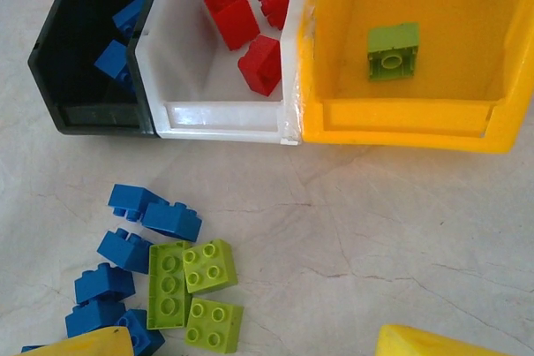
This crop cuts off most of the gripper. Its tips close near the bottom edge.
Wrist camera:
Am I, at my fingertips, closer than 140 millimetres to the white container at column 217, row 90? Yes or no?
No.
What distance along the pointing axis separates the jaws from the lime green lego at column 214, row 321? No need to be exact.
Approximately 11 centimetres.
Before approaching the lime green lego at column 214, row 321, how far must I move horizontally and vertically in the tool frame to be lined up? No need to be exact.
Left by 2 centimetres / down by 9 centimetres.
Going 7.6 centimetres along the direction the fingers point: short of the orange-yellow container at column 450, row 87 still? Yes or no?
Yes.
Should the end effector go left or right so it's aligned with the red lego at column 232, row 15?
Left.
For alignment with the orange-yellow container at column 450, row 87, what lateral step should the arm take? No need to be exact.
Right by 14 centimetres.
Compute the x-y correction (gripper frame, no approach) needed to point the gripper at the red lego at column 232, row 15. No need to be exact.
Left by 2 centimetres / up by 9 centimetres.
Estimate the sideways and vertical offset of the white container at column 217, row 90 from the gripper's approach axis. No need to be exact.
Left by 3 centimetres / up by 3 centimetres.
